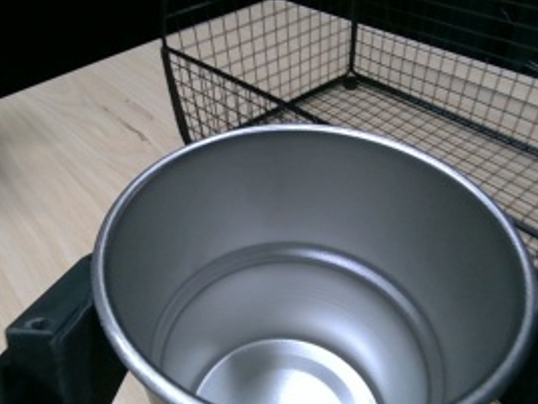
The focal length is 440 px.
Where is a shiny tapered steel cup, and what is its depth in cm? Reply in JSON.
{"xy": [316, 290], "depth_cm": 13.5}
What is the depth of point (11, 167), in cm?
39.6
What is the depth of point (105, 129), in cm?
43.0
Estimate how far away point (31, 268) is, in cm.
30.8
